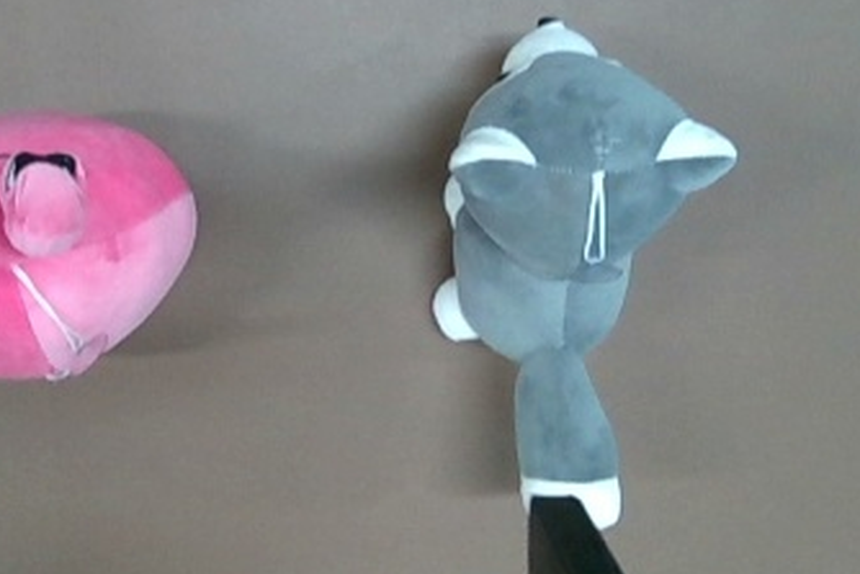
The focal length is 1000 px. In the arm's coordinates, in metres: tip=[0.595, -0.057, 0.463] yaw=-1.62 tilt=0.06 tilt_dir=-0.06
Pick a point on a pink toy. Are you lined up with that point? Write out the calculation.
Pink toy: at (21, 248)
Where the gripper would land: (278, 207)
Offset right in the picture ≈ -0.111 m
Offset up in the picture ≈ 0.005 m (measured in the arm's xy plane; from this camera angle, the point appears below the landing spot)
Picture right, in the arm's axes = (cos(yaw), sin(yaw)) = (cos(-1.62), sin(-1.62)) = (-0.049, -0.999)
Picture up, in the arm's axes = (-sin(yaw), cos(yaw)) = (0.999, -0.049)
Move = offset right · picture right + offset up · picture up = -0.111 · (-0.049, -0.999) + 0.005 · (0.999, -0.049) = (0.010, 0.111) m
Target = tip + move = (0.595, -0.057) + (0.010, 0.111) = (0.605, 0.054) m
Distance to move = √(0.010² + 0.111²) = 0.111 m
Lined up (within 0.02 m)? 0.111 ≥ 0.02, so no
